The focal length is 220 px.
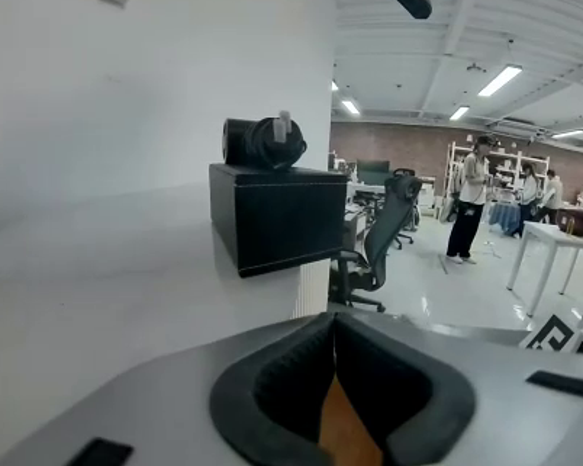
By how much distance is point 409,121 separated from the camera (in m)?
3.677

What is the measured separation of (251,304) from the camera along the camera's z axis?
17.7 centimetres

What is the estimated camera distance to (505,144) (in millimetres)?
3321

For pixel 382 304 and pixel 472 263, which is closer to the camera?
pixel 382 304

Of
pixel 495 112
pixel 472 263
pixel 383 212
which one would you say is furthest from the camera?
pixel 495 112

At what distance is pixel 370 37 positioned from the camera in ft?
6.555

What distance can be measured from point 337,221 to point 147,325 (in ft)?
0.634

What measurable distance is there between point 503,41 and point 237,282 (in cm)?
349.5

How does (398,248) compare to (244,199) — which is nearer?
(244,199)

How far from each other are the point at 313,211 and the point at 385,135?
4.633 metres

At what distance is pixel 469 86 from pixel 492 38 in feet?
5.055

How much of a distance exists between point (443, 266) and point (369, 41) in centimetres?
309.7

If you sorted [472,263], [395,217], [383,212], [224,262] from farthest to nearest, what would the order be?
[472,263]
[383,212]
[395,217]
[224,262]

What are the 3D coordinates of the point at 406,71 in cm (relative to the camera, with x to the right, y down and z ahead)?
(182.5, -264.5, 269.3)

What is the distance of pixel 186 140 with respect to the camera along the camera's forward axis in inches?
27.33

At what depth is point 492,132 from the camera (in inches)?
130.64

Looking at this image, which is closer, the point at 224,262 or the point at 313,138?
the point at 224,262

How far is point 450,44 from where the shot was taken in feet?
4.957

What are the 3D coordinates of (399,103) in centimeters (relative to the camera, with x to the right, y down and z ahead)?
(205.5, -251.8, 347.2)

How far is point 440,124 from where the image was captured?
3.513 m

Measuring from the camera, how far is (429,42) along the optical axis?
5.902 ft

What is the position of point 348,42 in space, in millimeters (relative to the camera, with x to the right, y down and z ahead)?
(683, -2539, 2222)

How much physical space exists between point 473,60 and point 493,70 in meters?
0.650
